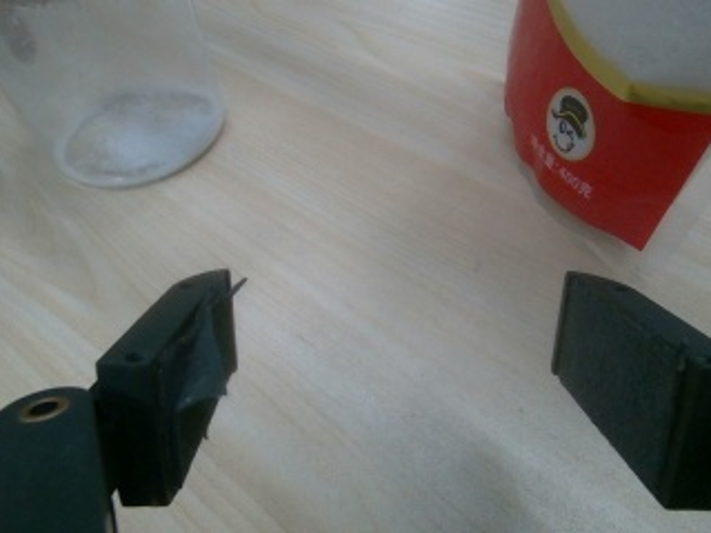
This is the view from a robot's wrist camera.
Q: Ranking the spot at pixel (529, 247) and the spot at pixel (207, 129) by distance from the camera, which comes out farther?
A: The spot at pixel (207, 129).
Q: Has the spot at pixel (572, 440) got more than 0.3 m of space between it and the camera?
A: No.
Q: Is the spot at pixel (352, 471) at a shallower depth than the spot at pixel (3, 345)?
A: Yes.
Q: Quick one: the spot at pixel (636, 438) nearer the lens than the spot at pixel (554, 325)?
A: Yes.
